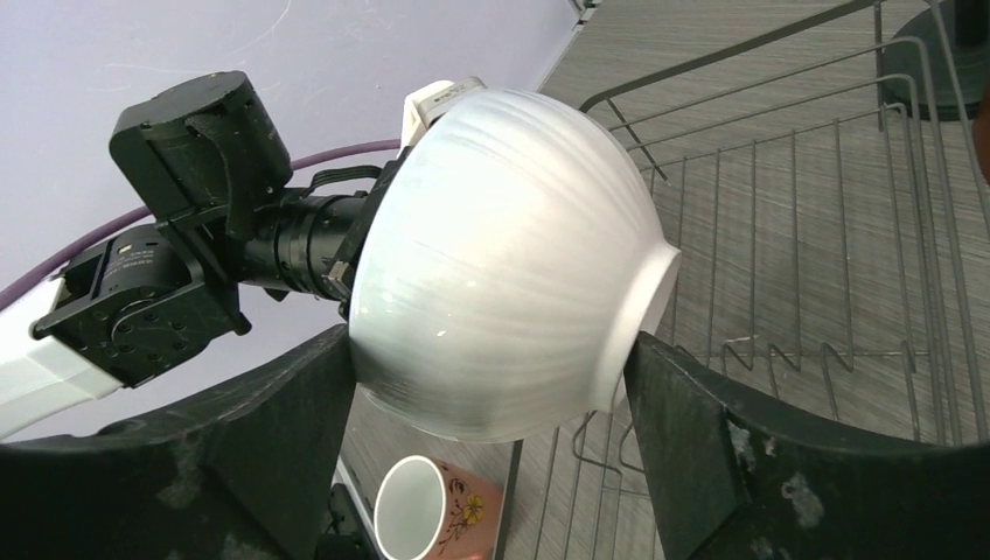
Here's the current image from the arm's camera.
Planning a pinch grasp on the white bowl: how wide is it (centimetres)? Approx. 7.4 centimetres.
Given the rack and the white bowl, return the one closer to the camera. The white bowl.
Give the 3D distance separating the white bowl located at (514, 282) and the rack located at (820, 191). Report lengths in centimetres. Approx. 38.6 centimetres.
